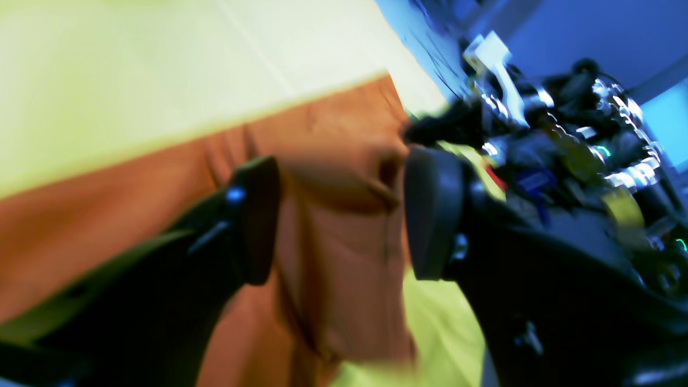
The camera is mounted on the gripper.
What's the depth of the spot at pixel x=294, y=23 in this frame?
32.0 cm.

Work out whether the spot at pixel x=302, y=75 or the shirt fabric seen at x=332, y=305 is the more distant one.
The spot at pixel x=302, y=75.

Please tell me the depth of the spot at pixel x=28, y=39 as seen from the camera.
14.8 cm.

Compute the depth of the spot at pixel x=290, y=68 in camera coordinates.
28.2 cm.

Tell me the distance from the viewpoint to the spot at pixel x=43, y=285.
11.6 cm.

depth check: the spot at pixel x=226, y=28 vs the spot at pixel x=454, y=251, which is farther
The spot at pixel x=226, y=28.

Could you tell me how far apart the spot at pixel x=294, y=23 and the spot at pixel x=28, y=39 really are?
22.5 cm.

